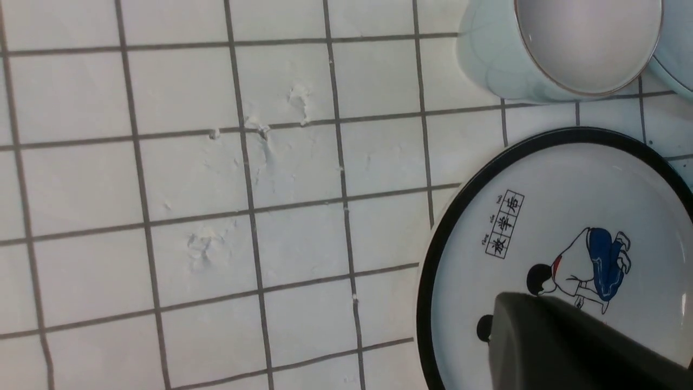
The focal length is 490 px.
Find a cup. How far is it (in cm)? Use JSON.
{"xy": [513, 37], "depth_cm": 18.9}
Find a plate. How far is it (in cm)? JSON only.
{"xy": [564, 226], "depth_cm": 28.0}
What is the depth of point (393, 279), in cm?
25.9
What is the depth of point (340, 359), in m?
0.253
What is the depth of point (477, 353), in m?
0.270
